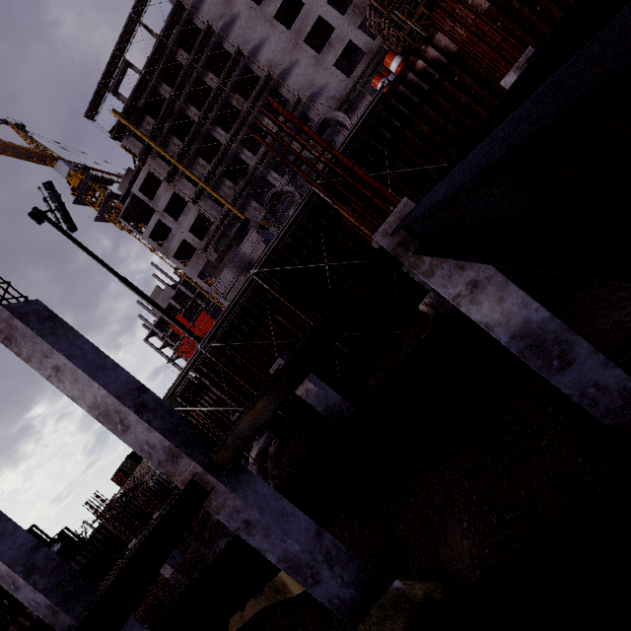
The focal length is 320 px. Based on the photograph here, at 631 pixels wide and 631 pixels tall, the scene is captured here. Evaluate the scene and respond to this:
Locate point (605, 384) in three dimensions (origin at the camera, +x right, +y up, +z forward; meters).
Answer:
(3.50, -0.83, 3.81)

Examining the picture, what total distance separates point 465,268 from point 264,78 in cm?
3825

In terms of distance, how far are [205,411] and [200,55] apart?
36079 mm

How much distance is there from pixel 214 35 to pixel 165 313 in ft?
115

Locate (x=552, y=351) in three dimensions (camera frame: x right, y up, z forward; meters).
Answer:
(2.88, -0.44, 3.83)

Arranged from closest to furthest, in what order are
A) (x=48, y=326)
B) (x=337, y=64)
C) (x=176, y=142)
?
1. (x=48, y=326)
2. (x=337, y=64)
3. (x=176, y=142)

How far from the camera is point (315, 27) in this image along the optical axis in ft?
111

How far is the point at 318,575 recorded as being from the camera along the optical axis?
512 centimetres

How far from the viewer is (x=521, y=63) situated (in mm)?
7352

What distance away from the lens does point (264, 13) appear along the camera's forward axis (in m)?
33.0

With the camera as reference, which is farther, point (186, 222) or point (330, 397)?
point (186, 222)

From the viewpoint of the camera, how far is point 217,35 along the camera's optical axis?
34156mm

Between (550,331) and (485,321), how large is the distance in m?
0.74

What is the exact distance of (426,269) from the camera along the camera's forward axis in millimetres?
3883

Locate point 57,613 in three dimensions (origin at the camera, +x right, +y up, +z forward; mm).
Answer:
(-5254, -6078, 6430)

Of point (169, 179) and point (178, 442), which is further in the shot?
point (169, 179)

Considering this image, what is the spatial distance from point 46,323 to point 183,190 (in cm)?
3805

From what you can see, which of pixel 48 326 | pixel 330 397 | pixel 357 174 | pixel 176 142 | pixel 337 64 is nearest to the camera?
pixel 357 174

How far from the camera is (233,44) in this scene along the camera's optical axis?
34.1 m

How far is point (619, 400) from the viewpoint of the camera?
3.82 metres

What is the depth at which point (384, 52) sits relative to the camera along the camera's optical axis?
31906 mm

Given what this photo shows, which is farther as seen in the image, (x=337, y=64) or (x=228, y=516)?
(x=337, y=64)

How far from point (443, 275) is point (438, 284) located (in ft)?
0.39
